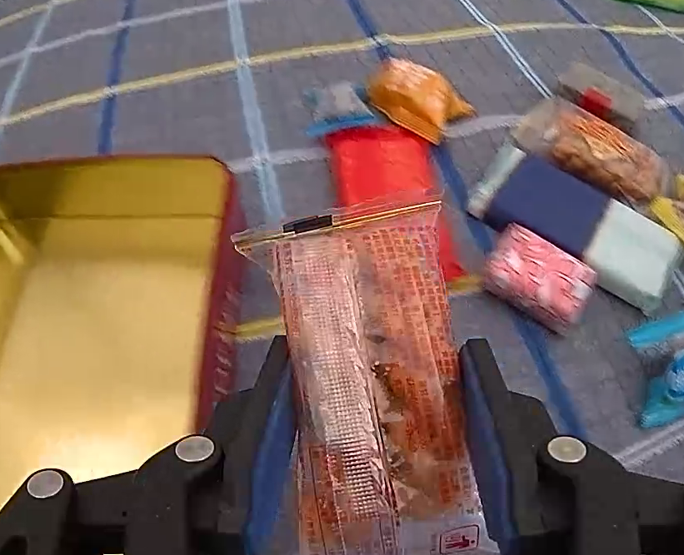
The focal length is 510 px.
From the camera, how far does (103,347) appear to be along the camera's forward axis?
0.792ft

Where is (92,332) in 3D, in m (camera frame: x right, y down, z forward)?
(-0.130, 0.031, 0.246)

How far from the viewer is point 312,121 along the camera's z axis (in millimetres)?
323

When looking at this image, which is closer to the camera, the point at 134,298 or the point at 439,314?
the point at 439,314

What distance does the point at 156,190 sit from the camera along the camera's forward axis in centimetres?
25.6

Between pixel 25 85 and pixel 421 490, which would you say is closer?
pixel 421 490

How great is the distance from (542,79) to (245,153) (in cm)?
22.7

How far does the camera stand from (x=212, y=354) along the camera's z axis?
0.20 meters

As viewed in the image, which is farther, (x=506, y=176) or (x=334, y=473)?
(x=506, y=176)

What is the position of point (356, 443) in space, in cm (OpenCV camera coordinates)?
(0.3, 3.5, 10.5)

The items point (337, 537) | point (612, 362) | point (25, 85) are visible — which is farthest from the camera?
point (25, 85)

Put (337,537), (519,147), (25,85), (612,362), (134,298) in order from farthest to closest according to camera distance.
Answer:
(25,85), (519,147), (134,298), (612,362), (337,537)

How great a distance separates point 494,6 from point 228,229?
13.61 inches

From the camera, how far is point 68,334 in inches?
9.63

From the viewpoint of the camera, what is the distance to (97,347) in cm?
24.2

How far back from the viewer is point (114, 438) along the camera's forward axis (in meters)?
0.22

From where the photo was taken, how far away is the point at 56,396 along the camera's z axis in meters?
0.23

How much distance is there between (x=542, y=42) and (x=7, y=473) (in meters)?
0.48

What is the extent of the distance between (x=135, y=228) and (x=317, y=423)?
0.695 ft

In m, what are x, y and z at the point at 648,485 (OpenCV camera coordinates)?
(0.048, 0.035, 0.068)

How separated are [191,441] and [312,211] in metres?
0.21

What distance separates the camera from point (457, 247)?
10.49 inches

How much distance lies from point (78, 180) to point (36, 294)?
0.07 m
